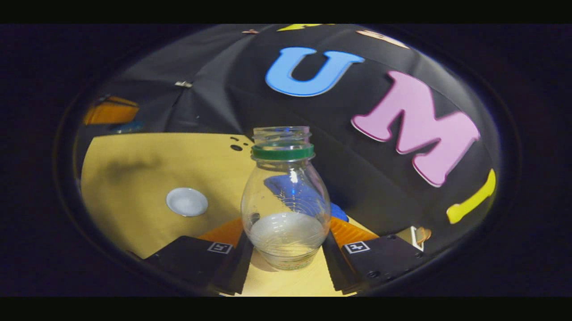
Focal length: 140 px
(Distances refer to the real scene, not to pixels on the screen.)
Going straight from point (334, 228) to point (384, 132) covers 340 mm.
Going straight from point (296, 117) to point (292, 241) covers 445 mm.
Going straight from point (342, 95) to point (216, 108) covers 591 mm.
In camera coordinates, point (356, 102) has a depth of 294 mm.
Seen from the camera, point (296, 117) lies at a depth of 436 mm.
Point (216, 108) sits 552 mm from the camera.
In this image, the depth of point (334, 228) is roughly 106 mm.
